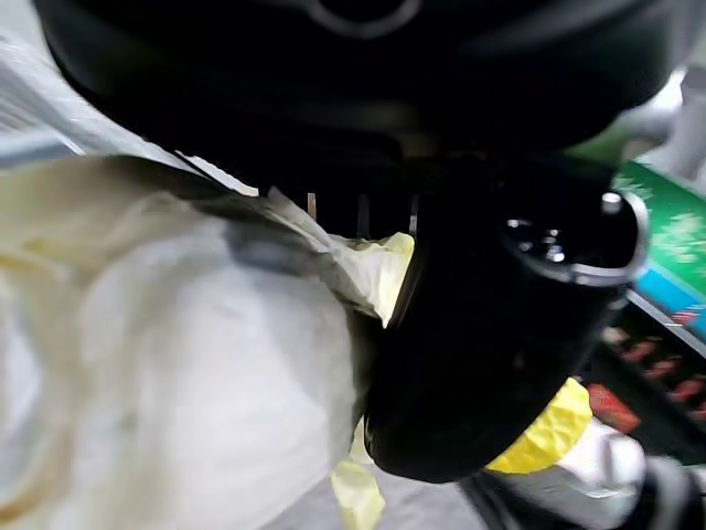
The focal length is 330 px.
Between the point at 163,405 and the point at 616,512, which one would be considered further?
the point at 616,512

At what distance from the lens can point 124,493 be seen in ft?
0.194

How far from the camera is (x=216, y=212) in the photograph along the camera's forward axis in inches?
3.06

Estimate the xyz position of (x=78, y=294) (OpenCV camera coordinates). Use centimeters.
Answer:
(-5.3, 0.3, 6.1)

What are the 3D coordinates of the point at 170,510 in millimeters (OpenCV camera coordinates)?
(-36, 41, 60)

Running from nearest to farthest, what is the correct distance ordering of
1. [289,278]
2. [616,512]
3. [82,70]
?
[82,70]
[289,278]
[616,512]

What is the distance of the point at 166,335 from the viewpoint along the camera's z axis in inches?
2.48

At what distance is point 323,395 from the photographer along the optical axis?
0.246 ft

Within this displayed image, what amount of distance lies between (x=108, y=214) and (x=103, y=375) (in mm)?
32

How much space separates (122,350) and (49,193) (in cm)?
3.7

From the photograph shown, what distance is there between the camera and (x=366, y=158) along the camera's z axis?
6.1 cm

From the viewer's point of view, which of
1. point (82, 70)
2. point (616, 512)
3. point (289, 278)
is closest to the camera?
point (82, 70)

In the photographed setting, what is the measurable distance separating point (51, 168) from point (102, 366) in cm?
4.3

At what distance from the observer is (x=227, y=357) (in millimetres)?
65

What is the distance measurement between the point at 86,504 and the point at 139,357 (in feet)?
0.084

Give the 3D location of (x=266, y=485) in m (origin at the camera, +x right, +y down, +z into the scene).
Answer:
(-0.022, 0.042, 0.070)

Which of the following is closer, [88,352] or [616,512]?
[88,352]

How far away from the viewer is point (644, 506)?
17.8 cm

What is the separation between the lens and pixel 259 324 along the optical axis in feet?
0.230

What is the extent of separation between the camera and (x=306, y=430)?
73 mm

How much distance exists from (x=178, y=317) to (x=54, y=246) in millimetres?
27

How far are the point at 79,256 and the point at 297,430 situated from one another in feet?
0.178

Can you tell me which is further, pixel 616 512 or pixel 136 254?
pixel 616 512
